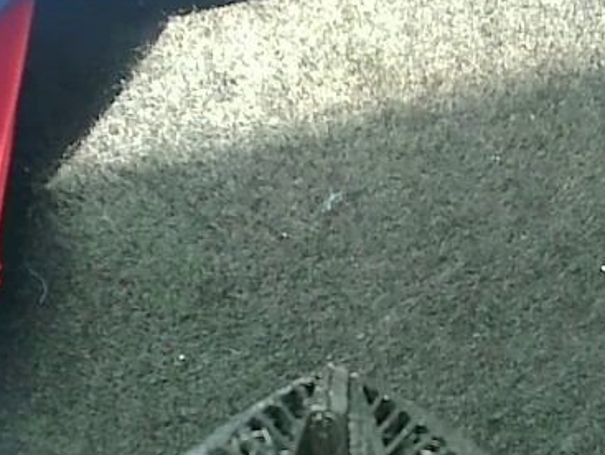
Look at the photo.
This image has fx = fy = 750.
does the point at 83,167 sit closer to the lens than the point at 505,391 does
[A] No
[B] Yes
[A] No

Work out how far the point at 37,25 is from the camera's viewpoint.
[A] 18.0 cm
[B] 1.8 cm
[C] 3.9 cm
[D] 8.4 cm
[A] 18.0 cm

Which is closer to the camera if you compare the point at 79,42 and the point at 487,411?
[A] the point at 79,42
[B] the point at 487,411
[B] the point at 487,411

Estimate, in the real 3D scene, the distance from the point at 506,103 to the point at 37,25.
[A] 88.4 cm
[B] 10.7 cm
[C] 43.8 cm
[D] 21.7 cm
[B] 10.7 cm

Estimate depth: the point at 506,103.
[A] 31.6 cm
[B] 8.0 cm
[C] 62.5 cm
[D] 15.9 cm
[D] 15.9 cm

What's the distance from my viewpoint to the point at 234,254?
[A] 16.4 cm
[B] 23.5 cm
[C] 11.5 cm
[A] 16.4 cm

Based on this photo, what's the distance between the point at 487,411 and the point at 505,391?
0.6 cm

